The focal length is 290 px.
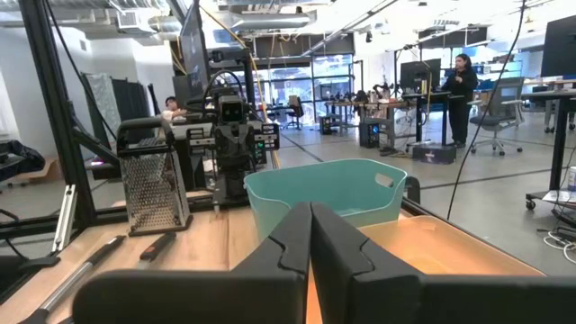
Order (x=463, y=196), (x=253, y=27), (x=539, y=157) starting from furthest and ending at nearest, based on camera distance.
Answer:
(x=253, y=27)
(x=539, y=157)
(x=463, y=196)

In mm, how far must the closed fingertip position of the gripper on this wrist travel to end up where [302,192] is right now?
520

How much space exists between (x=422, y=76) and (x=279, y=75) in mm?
2767

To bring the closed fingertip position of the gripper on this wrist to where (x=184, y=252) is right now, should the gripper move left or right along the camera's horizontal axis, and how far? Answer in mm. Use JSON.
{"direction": "left", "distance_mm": 198}

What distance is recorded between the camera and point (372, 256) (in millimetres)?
66

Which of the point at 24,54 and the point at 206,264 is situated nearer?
the point at 206,264

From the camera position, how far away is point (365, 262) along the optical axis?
0.063 metres

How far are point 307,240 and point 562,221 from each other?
9.845 ft

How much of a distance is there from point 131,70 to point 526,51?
6.641 meters

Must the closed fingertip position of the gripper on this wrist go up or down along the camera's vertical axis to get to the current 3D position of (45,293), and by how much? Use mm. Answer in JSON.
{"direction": "down", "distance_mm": 181}

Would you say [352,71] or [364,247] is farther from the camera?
[352,71]

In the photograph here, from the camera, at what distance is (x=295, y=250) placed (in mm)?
68

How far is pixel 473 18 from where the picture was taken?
518.3 cm

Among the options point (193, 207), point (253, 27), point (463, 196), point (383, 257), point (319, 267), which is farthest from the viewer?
point (253, 27)

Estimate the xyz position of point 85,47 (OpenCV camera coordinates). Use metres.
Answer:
(-3.307, -1.929, 4.775)

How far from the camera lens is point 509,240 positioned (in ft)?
6.561

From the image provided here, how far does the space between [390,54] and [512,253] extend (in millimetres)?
4737

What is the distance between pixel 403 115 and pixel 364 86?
124.2cm

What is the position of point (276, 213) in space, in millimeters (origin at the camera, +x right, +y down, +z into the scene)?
(-13, 73, 428)

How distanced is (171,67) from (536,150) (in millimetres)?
6005

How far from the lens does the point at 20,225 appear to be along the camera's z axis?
696 mm

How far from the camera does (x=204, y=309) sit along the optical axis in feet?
0.115

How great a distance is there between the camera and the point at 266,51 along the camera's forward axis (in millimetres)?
5709

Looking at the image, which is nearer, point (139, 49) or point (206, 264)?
point (206, 264)

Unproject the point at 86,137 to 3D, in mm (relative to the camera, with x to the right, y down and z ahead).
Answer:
(-454, -61, 663)

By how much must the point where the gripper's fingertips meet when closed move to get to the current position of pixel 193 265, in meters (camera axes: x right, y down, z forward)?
(-0.167, 0.154, 0.389)

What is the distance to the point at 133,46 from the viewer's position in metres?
5.038
